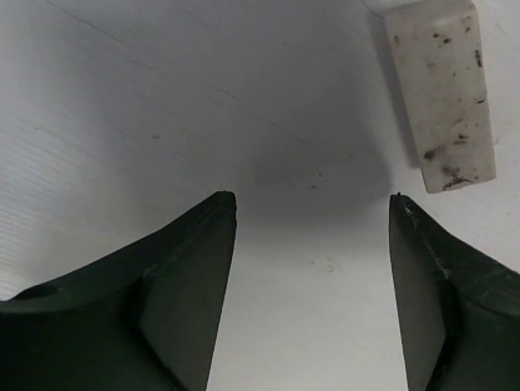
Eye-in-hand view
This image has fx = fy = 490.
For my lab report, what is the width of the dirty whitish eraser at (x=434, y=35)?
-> 2.0 cm
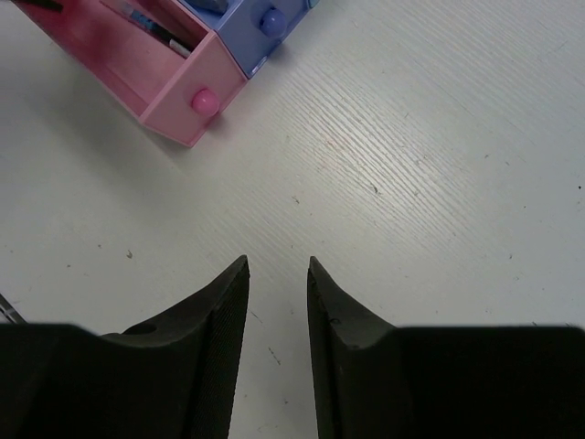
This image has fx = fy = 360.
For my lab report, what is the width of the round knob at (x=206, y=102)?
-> 1.9 cm
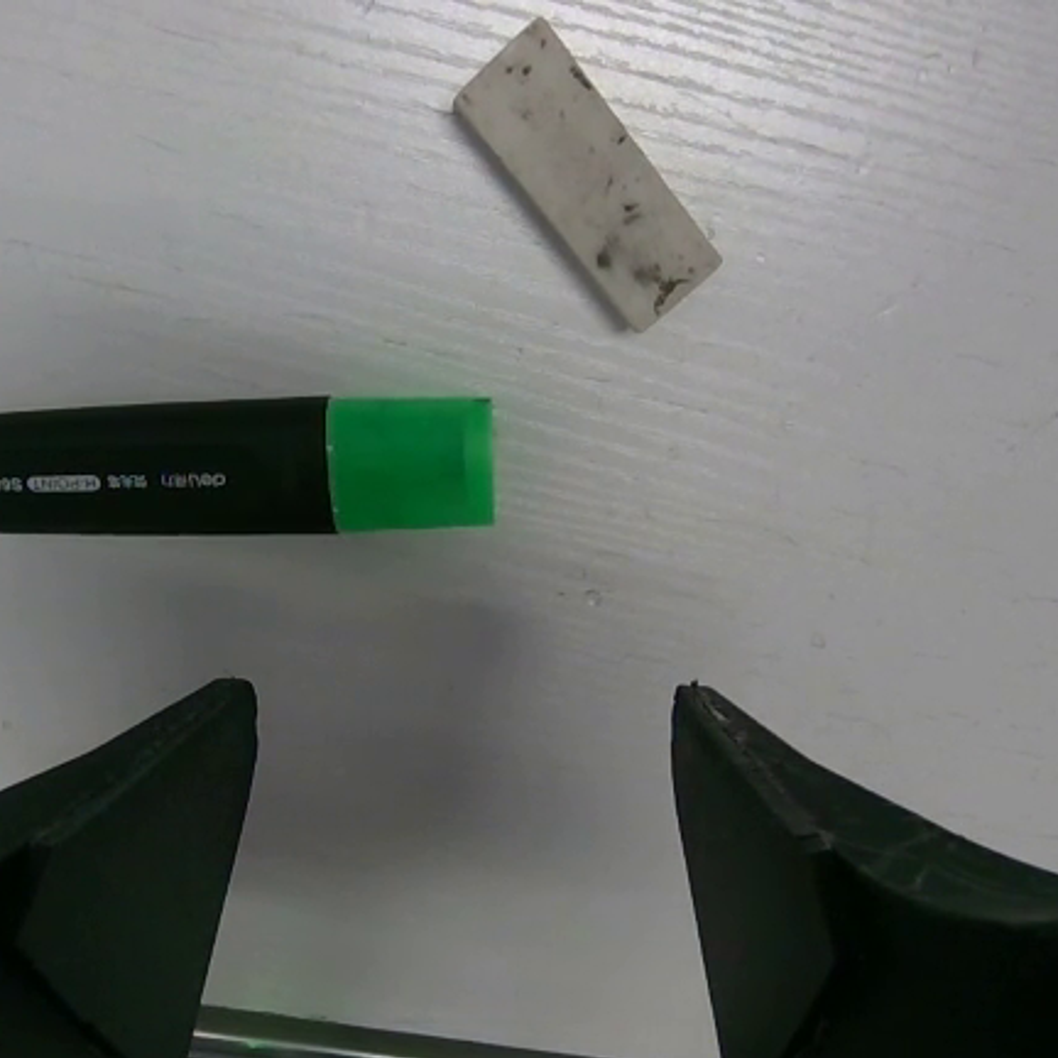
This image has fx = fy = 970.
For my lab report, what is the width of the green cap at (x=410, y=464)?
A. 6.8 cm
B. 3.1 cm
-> B
